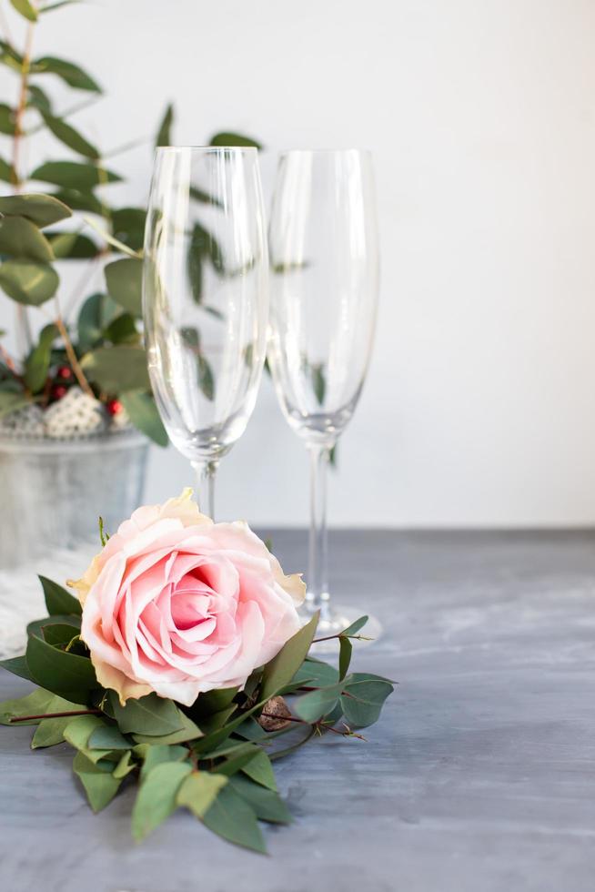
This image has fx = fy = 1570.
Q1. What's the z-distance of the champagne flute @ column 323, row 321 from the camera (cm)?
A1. 73.7 cm

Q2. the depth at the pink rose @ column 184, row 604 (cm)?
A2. 61.7 cm

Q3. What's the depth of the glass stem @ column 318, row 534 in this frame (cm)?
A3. 78.8 cm

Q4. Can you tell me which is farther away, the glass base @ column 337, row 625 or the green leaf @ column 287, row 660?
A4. the glass base

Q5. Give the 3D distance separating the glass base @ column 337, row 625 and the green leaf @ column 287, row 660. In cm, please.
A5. 14.5 cm

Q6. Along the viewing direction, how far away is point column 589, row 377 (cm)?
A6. 99.3 cm

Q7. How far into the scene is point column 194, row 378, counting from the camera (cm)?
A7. 67.8 cm

